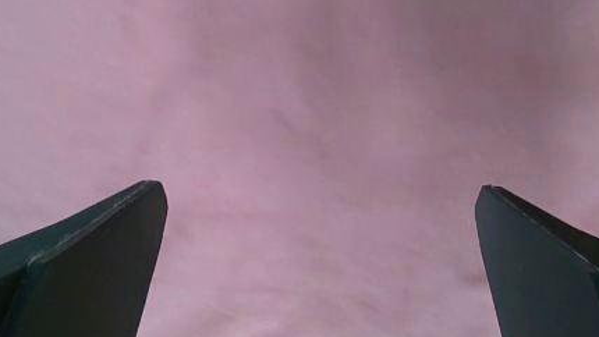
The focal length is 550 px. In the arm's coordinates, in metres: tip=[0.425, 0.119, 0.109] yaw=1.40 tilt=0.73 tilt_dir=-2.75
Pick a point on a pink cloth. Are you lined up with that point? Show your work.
Pink cloth: at (329, 14)
Going straight down, the gripper lands at: (413, 118)
Offset right in the picture: about -0.038 m
Offset up in the picture: about 0.041 m
Picture right, in the arm's axes = (cos(yaw), sin(yaw)) = (cos(1.40), sin(1.40)) = (0.170, 0.985)
Picture up, in the arm's axes = (-sin(yaw), cos(yaw)) = (-0.985, 0.170)
Move = offset right * picture right + offset up * picture up = -0.038 * (0.170, 0.985) + 0.041 * (-0.985, 0.170) = (-0.047, -0.030) m
Target = tip + move = (0.425, 0.119) + (-0.047, -0.030) = (0.378, 0.089) m
Distance to move = sqrt((-0.047)^2 + (-0.030)^2) = 0.056 m
Lined up (within 0.02 m)? 0.056 >= 0.02, so no
